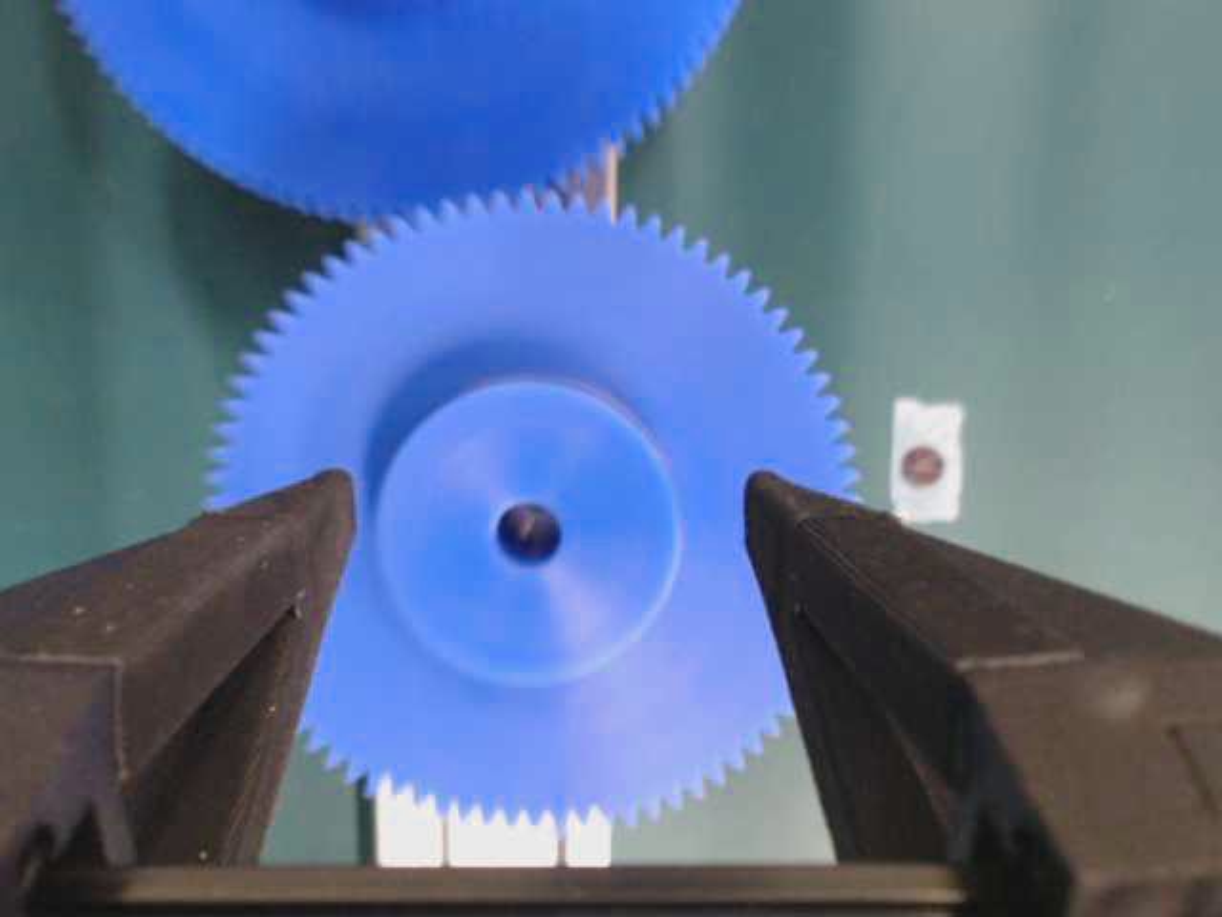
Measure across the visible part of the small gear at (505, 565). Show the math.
Physical size ≈ 12.7 cm
Edge pixels: (437, 801), (608, 214)
Apparent size = sqrt((608 - 437)^2 + (801 - 214)^2) = 611 px
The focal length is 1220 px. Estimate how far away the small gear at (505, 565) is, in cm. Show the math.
Depth = focal length * physical size / apparent size = 1220 * 12.7 / 611 = 25.4 cm
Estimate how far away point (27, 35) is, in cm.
31.0
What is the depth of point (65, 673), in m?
0.090
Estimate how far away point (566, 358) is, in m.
0.247
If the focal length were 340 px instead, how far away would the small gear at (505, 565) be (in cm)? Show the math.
Depth = focal length * physical size / apparent size = 340 * 12.7 / 611 = 7.1 cm
